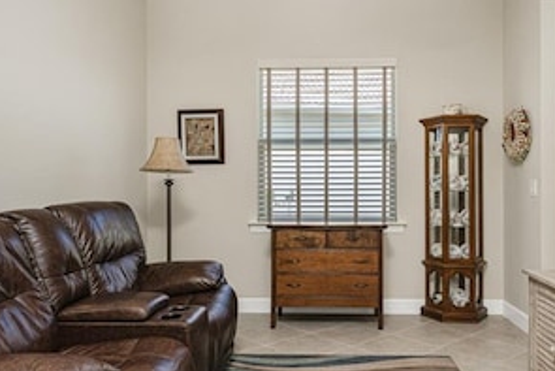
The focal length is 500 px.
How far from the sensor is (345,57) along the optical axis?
449 centimetres

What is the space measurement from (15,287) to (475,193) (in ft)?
11.1

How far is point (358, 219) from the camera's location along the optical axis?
4.50 m

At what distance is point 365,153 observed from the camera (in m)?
4.48

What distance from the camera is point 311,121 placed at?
4.55m

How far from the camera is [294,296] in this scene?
4.10 metres

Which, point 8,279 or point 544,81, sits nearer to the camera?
point 8,279

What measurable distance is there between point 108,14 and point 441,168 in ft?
9.73

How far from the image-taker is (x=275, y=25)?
14.9 feet

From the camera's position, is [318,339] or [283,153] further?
[283,153]

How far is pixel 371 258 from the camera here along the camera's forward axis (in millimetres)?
4019

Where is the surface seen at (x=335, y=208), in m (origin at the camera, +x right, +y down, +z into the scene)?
(0.56, 0.21, 4.54)

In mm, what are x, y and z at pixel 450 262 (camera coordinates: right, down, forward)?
(1482, 653, 4077)

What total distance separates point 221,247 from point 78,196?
144cm

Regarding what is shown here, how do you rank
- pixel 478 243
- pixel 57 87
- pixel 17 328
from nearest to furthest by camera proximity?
1. pixel 17 328
2. pixel 57 87
3. pixel 478 243

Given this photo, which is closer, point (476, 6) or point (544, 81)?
point (544, 81)

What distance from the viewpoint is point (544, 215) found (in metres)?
3.48

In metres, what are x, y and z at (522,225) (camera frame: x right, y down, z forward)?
(1.99, 0.32, 3.84)

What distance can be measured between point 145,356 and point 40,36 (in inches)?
83.9

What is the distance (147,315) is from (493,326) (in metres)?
2.87

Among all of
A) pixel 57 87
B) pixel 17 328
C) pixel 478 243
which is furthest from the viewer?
pixel 478 243

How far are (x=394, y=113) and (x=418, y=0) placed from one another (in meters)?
1.03

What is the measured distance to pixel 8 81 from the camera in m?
2.87
